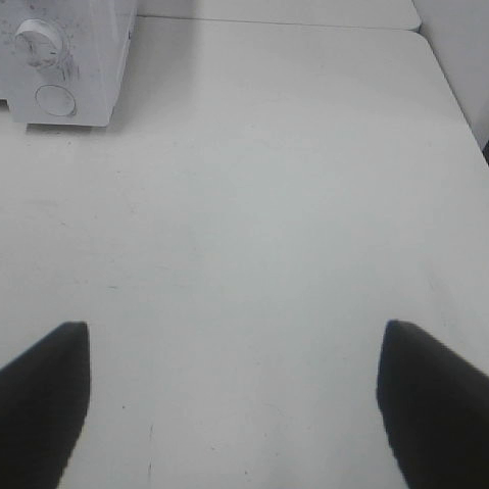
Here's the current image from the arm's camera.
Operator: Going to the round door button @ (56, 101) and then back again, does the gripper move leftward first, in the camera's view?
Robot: Yes.
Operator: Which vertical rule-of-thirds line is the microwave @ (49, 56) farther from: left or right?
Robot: Right.
